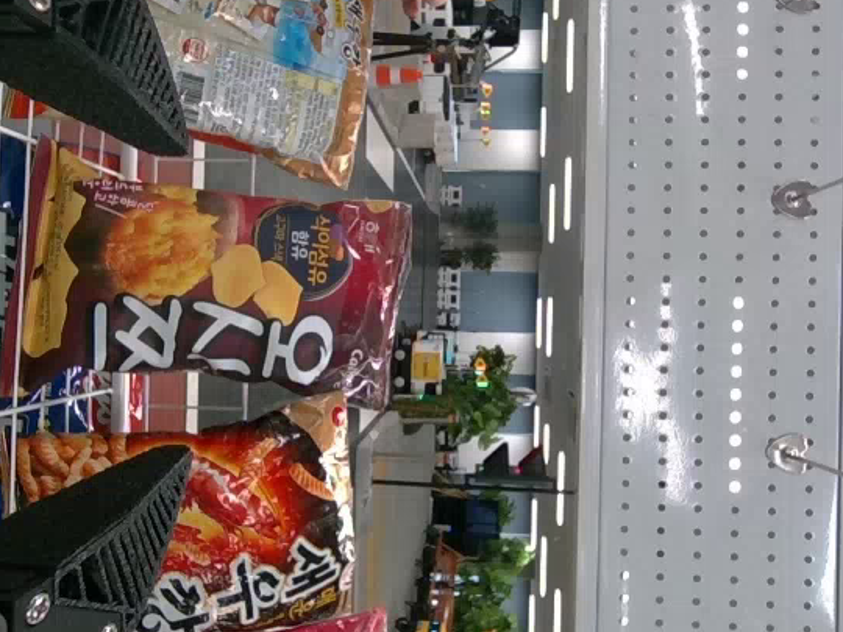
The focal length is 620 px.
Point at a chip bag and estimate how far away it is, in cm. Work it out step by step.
Location: (153, 276)
Edge pixels: (28, 263), (395, 320)
Size in the image = sqrt((395 - 28)^2 + (320 - 263)^2) = 371 px
Actual size: about 23.9 cm
Distance = focal length * actual size / size in the image = 620 * 23.9 / 371 = 39.9 cm
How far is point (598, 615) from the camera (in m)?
0.426
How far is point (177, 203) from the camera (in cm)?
38.5
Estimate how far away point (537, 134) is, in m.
7.714
